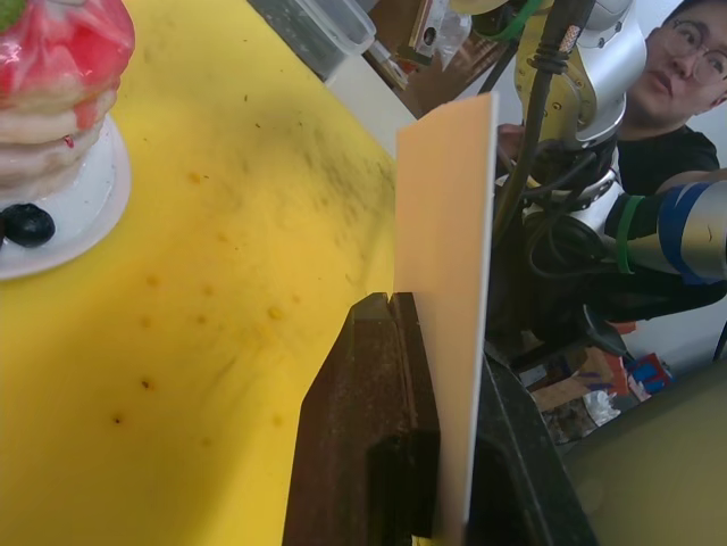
(1) Can you tell how far the spot at (x=256, y=25) is from the camera?
Solution: 340 millimetres
(2) Say how far the spot at (x=43, y=25) is from the spot at (x=394, y=323).
Solution: 106 millimetres
(3) How far are the spot at (x=356, y=334) and the spot at (x=357, y=167) from each other?
Solution: 276 millimetres
(4) By what amount is the spot at (x=124, y=280) deeper than the spot at (x=394, y=323)?
Solution: 78 millimetres
